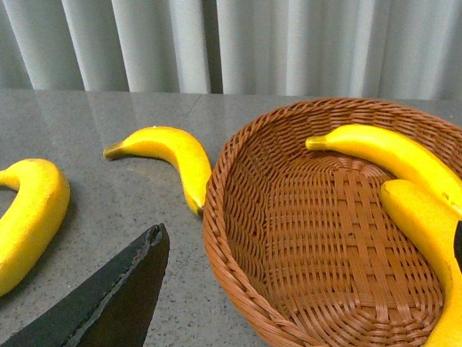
[request] Would shoving the basket at pixel 308,254 leftward bring it closer to the middle of the picture?
[reply] Yes.
[request] After a quarter turn to the left, which edge would the banana at pixel 18,240 be closer to, the bottom or top?
[reply] Bottom.
[request] From the camera's view, which side of the gripper, left or right, is opposite the side the banana at pixel 18,240 is on?
[reply] Right.
